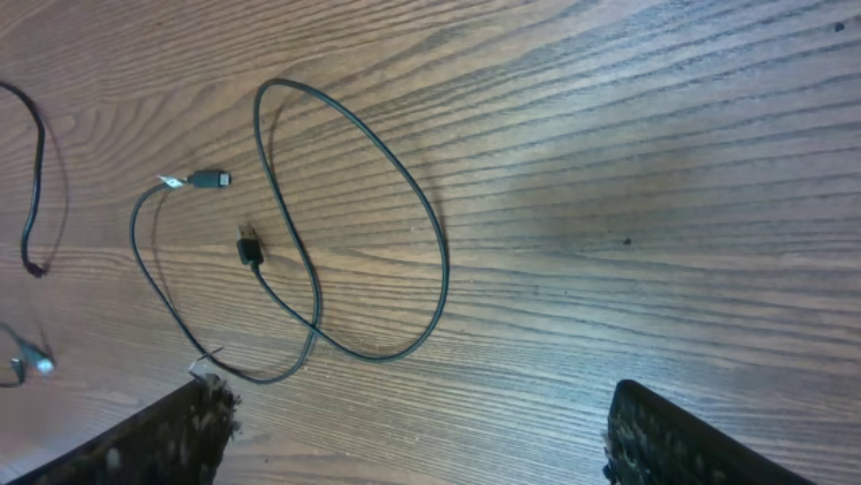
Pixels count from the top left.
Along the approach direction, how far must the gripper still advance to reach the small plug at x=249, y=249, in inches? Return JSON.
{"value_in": 8.1}
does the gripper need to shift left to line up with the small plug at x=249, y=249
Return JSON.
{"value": true}
